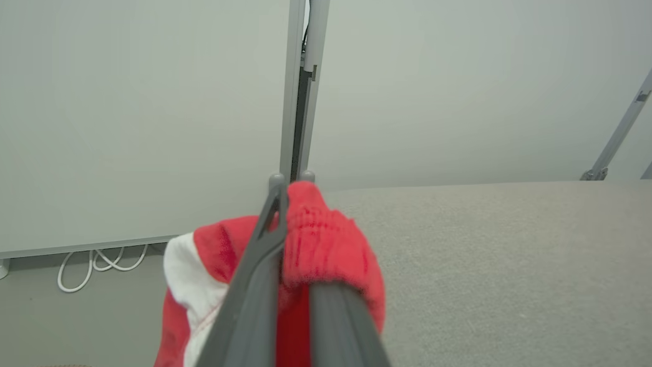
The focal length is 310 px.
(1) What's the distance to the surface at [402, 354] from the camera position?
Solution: Approx. 275 mm.
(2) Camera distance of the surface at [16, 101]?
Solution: Approx. 472 mm.
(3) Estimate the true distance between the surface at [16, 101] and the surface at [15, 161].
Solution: Approx. 127 mm.
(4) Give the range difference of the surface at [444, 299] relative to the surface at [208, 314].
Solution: Approx. 236 mm.
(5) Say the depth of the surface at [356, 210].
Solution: Approx. 458 mm.
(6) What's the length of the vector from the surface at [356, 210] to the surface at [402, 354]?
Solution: Approx. 215 mm.
